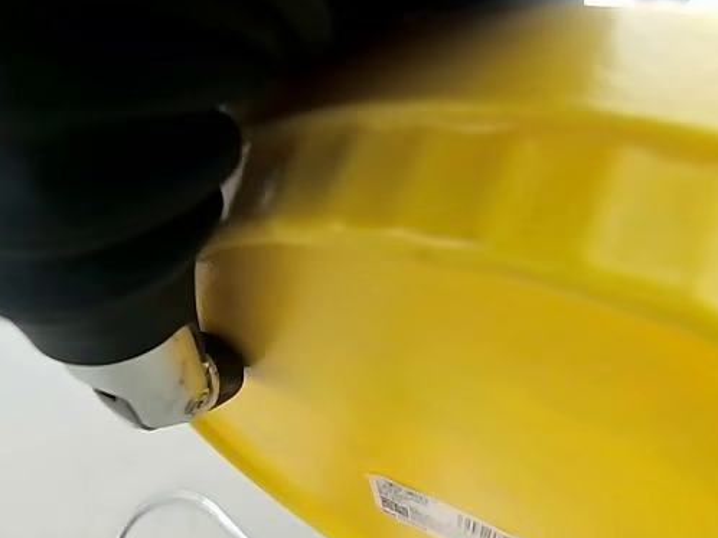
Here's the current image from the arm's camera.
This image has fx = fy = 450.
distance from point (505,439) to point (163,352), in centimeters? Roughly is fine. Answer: 8 cm.
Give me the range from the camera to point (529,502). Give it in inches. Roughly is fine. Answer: 5 in.
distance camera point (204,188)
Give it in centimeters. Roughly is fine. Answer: 6 cm.
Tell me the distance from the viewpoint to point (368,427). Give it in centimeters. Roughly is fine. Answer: 13 cm.
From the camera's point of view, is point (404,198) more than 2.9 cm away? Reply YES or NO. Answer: YES.
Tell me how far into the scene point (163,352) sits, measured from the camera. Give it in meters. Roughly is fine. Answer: 0.08 m.
